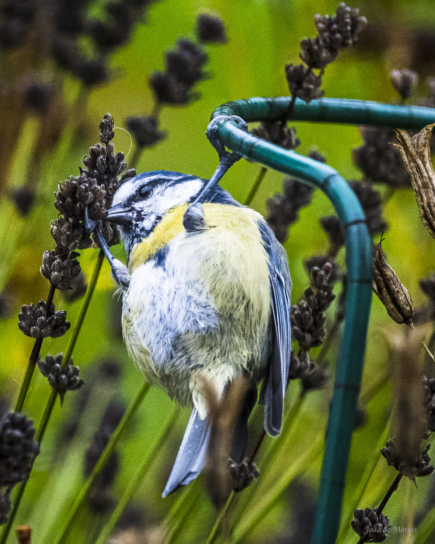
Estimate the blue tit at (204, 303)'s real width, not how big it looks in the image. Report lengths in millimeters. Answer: Approx. 50 mm
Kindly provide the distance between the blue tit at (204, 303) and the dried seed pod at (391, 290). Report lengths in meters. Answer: Approx. 0.053 m
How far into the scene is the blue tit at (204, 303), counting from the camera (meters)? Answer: Approx. 0.267 m
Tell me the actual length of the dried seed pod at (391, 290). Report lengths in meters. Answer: Approx. 0.024 m
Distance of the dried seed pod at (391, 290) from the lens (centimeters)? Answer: Approx. 26.5 cm
